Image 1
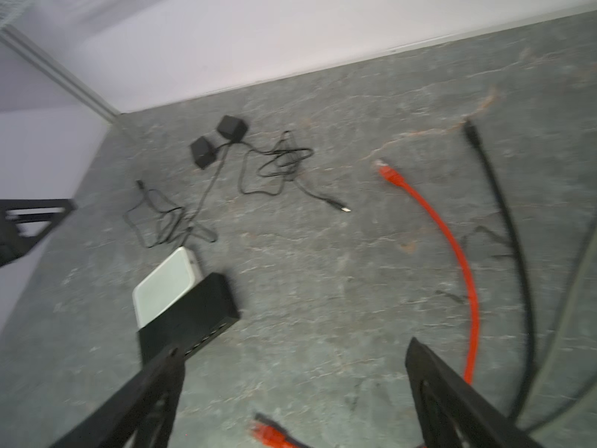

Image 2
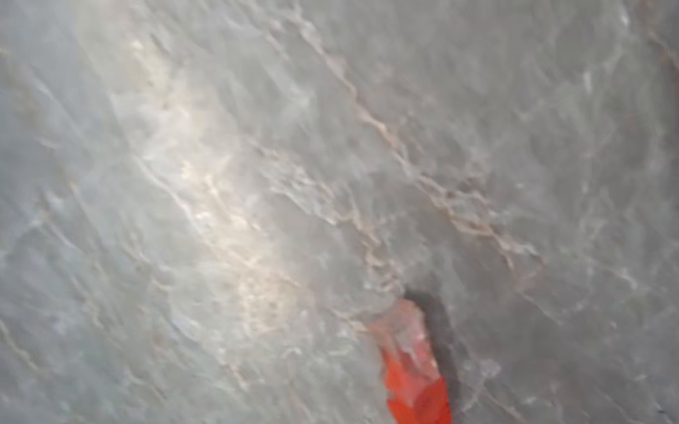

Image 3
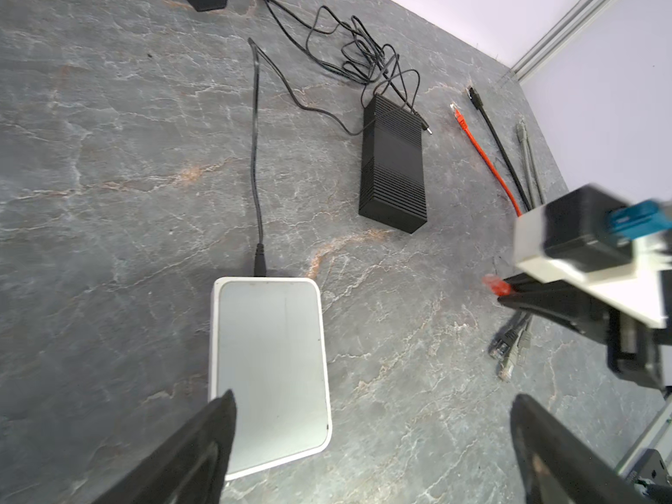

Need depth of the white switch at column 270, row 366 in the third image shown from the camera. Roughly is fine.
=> 0.19 m
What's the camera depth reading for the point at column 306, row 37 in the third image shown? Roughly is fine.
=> 0.35 m
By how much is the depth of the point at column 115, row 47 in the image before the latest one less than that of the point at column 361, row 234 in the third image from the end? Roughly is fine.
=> 0.20 m
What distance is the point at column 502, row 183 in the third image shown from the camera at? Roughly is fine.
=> 0.44 m
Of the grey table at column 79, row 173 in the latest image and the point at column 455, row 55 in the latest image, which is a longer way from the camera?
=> The point at column 455, row 55 in the latest image
